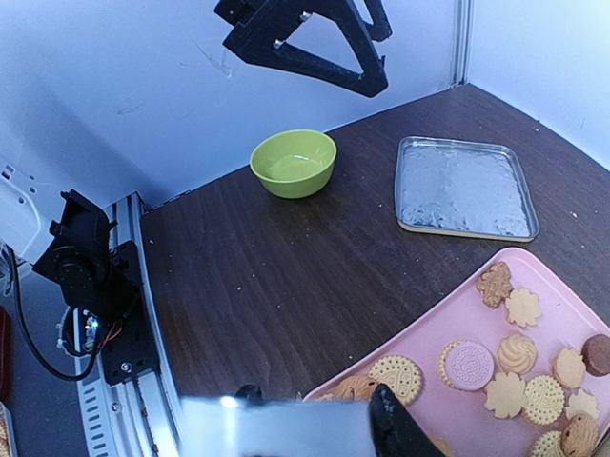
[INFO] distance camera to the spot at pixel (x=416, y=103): 56.1 centimetres
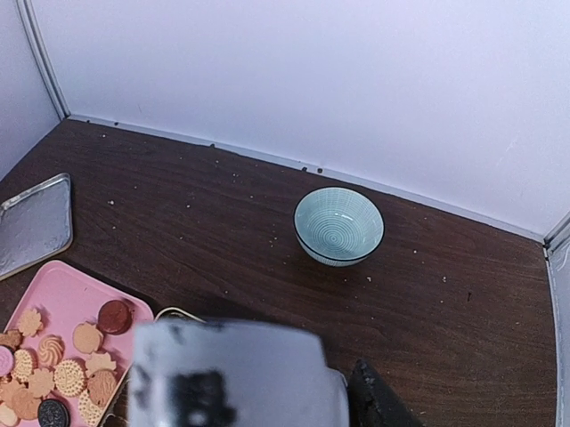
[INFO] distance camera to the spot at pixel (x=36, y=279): 32.6 centimetres
